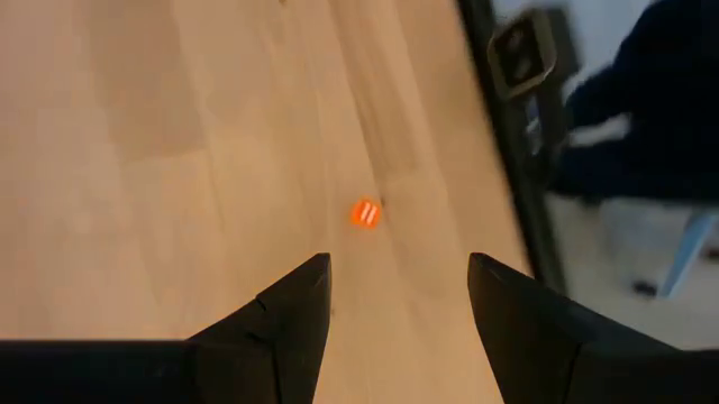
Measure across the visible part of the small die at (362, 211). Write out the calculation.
Actual size ≈ 1.8 cm
Edge pixels: (352, 209), (379, 216)
Size in pixels = √((379 - 352)² + (216 - 209)²) = 28 px
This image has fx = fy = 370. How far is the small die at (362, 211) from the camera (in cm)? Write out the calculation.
Depth = focal length × actual size / size in pixels = 370 × 1.8 / 28 = 23.8 cm
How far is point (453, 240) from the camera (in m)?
0.260
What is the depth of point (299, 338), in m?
0.073
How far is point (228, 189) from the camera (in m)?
0.220
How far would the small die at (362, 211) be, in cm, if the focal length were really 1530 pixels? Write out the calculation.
Depth = focal length × actual size / size in pixels = 1530 × 1.8 / 28 = 98.4 cm
